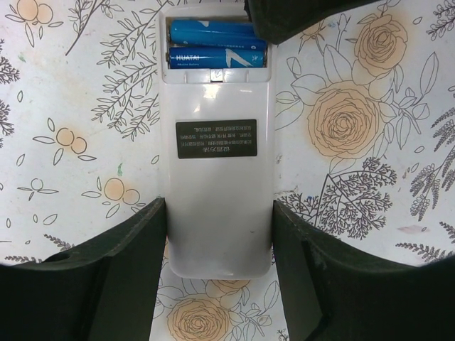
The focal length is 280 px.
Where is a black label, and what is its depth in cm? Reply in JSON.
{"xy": [207, 138], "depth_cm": 12.8}
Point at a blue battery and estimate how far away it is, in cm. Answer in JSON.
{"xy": [229, 35], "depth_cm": 12.1}
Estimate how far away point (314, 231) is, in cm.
9.9
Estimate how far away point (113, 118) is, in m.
0.142
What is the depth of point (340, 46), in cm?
13.8
